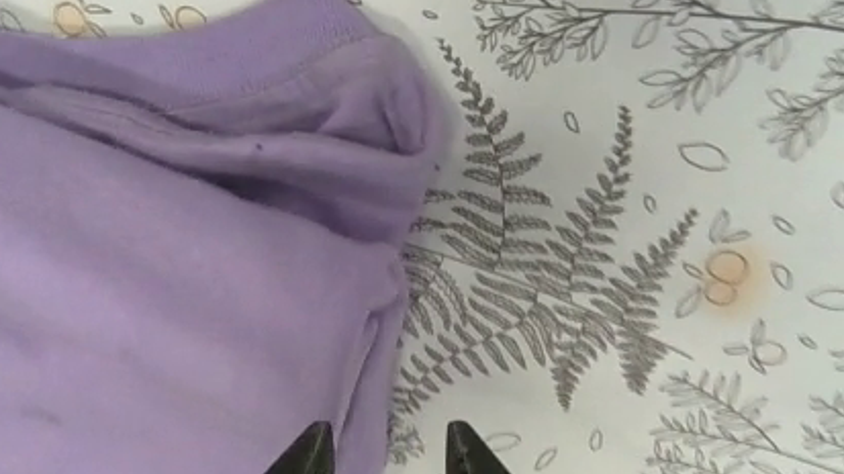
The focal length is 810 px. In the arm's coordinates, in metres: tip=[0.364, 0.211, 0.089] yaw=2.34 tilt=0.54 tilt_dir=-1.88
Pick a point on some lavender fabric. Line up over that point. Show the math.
Lavender fabric: at (60, 280)
Going straight down, the gripper lands at: (461, 313)
Gap right in the image ≈ -0.094 m
Gap up in the image ≈ 0.011 m
Image right, in the arm's axes = (cos(yaw), sin(yaw)) = (cos(2.34), sin(2.34)) = (-0.696, 0.718)
Image up, in the arm's axes = (-sin(yaw), cos(yaw)) = (-0.718, -0.696)
Move = gap right × image right + gap up × image up = -0.094 × (-0.696, 0.718) + 0.011 × (-0.718, -0.696) = (0.058, -0.075) m
New position = tip + move = (0.364, 0.211) + (0.058, -0.075) = (0.422, 0.136) m
Length of the move = √(0.058² + (-0.075)²) = 0.095 m
Lined up before the move (within 0.02 m)? 0.095 ≥ 0.02, so no
